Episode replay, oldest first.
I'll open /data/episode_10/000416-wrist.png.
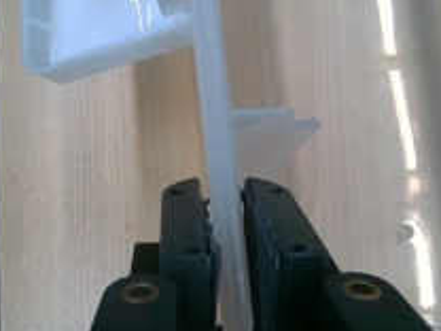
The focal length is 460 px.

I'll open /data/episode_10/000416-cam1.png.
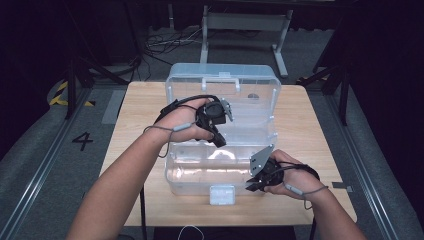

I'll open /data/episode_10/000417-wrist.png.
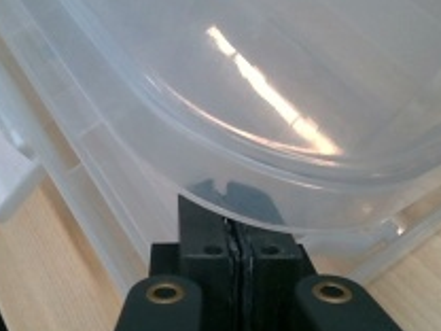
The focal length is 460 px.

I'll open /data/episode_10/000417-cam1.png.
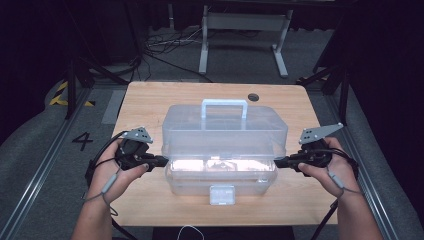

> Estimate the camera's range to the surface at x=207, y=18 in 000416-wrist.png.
87 mm
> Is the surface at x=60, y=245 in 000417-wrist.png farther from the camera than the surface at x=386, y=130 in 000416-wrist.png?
Yes
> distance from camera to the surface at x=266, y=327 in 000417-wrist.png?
80 mm
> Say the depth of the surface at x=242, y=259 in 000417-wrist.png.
82 mm
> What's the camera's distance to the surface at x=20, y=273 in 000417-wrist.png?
274 mm
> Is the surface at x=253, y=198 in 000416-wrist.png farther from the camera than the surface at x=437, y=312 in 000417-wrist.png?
No
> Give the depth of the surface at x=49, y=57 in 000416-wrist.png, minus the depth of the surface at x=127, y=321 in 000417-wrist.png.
56 mm
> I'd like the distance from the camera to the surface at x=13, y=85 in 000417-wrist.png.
217 mm
